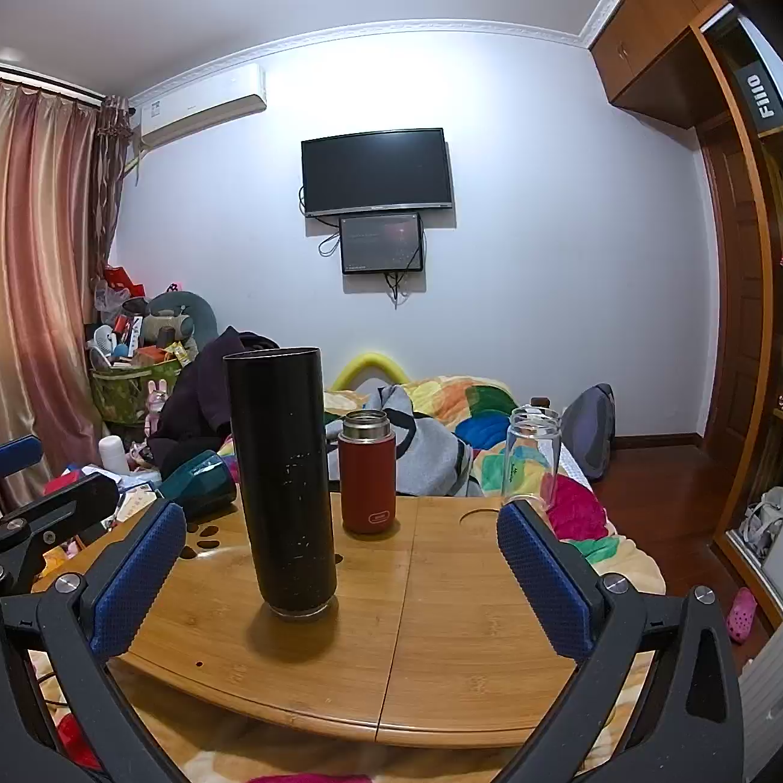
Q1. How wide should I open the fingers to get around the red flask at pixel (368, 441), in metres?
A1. 0.06 metres

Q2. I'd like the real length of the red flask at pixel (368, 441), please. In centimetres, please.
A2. 13 centimetres

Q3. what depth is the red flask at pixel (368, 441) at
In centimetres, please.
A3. 37 centimetres

